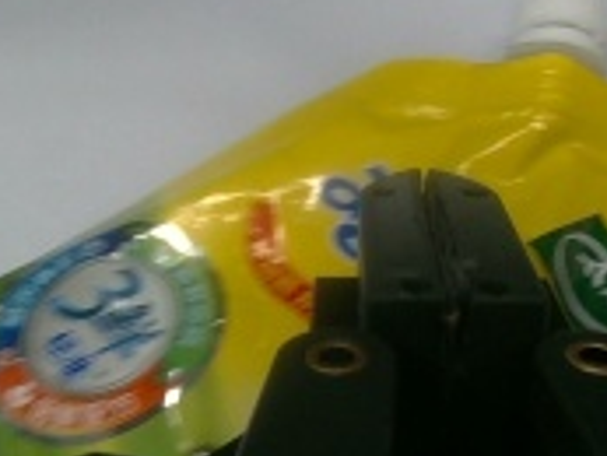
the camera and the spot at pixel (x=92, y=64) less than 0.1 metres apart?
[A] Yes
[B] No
[B]
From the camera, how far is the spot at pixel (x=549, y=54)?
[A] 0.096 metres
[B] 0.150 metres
[B]
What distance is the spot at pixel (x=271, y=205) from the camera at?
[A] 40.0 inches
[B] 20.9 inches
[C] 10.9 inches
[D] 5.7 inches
[D]
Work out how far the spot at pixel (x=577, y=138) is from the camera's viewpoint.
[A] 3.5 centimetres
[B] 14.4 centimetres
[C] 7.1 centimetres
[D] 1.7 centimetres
[B]
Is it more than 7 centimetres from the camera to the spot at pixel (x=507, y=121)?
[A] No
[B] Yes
[B]
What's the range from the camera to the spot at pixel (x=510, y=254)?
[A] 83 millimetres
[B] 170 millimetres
[A]
